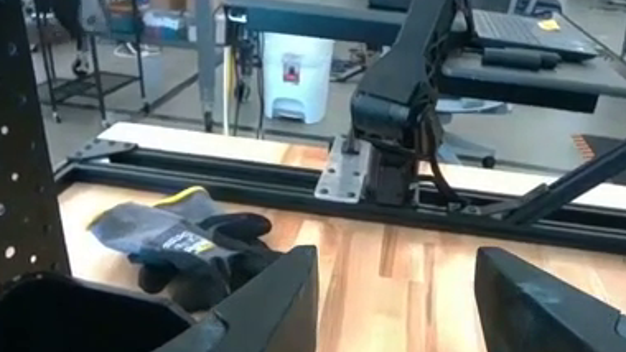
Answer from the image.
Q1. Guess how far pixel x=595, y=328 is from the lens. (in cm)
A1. About 6.8 cm

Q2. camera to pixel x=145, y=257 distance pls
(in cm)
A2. About 46.2 cm

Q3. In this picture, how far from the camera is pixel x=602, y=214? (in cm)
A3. About 59.3 cm

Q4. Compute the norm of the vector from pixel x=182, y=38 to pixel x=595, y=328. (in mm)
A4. About 3137 mm

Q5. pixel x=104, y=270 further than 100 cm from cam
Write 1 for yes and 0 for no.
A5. 0

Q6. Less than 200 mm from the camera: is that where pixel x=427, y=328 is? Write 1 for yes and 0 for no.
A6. 0

